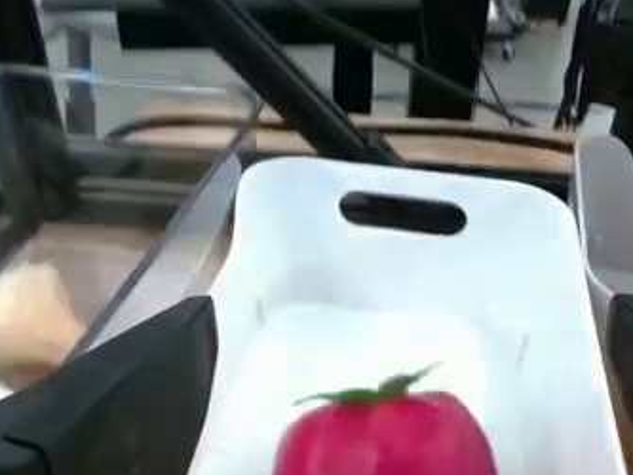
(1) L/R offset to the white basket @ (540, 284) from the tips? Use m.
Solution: 0.067m right, roughly.
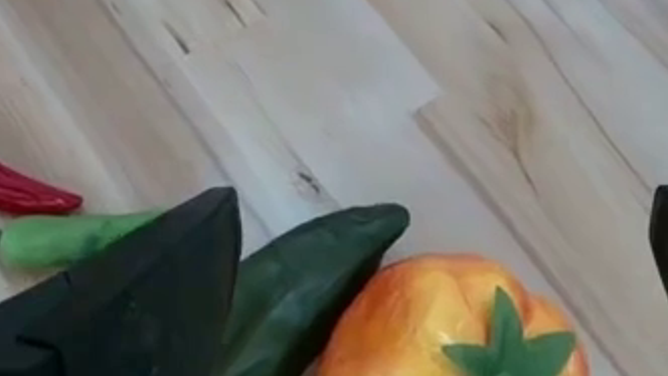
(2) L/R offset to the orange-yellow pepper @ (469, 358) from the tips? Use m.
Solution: 0.010m right, roughly.
